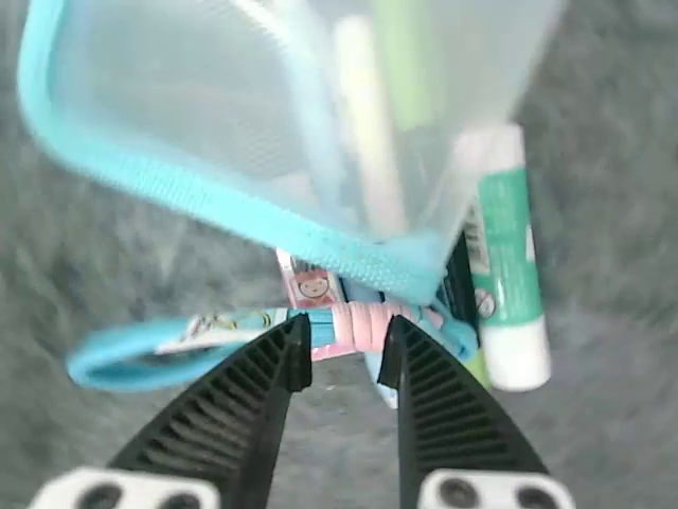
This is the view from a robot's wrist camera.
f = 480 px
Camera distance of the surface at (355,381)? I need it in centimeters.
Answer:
Maybe 17.5 centimeters.
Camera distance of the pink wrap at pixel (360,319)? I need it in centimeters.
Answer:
Maybe 14.6 centimeters.
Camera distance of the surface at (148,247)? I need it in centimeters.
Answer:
Maybe 16.9 centimeters.
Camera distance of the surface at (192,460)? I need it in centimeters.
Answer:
Maybe 8.1 centimeters.
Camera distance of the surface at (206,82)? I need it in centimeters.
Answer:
Maybe 15.5 centimeters.
